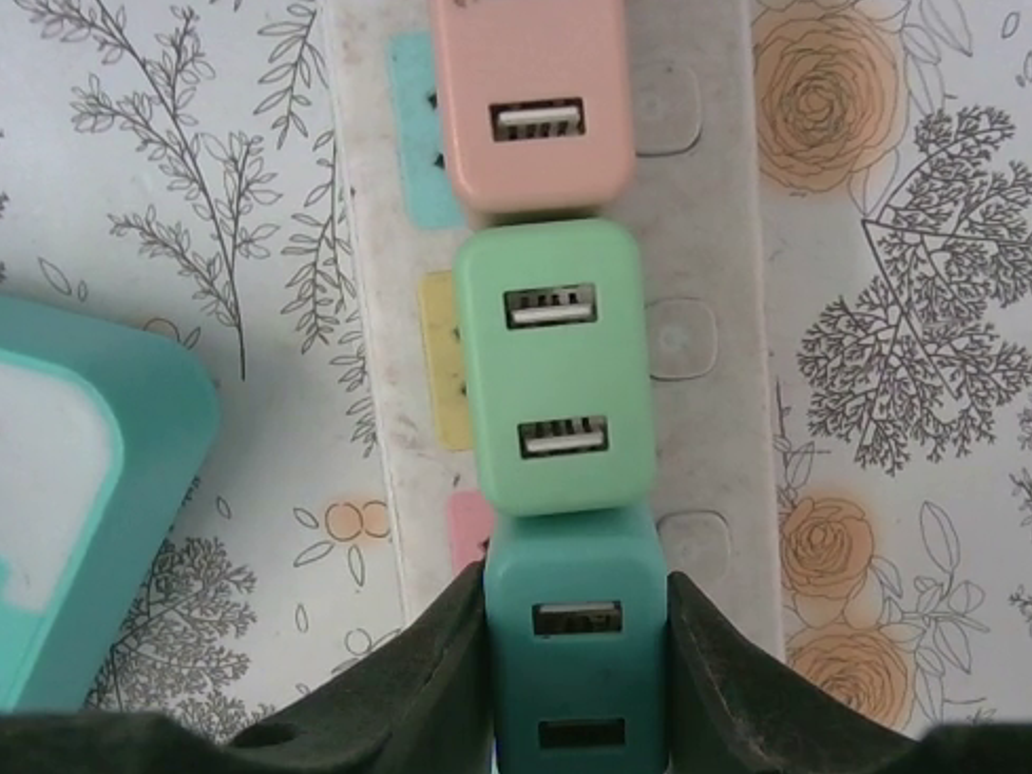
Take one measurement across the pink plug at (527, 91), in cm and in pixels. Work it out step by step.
Actual size ≈ 2.4 cm
Opposite edges: (438, 98), (629, 83)
Size in the image = sqrt((629 - 438)^2 + (98 - 83)^2) = 192 px
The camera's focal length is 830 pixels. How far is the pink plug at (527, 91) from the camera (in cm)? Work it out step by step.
Depth = focal length * actual size / size in the image = 830 * 2.4 / 192 = 10.4 cm
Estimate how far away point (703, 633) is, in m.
0.109
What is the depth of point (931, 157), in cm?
19.0
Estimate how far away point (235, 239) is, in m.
0.185
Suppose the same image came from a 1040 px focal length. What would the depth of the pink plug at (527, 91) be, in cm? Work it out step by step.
Depth = focal length * actual size / size in the image = 1040 * 2.4 / 192 = 13.0 cm
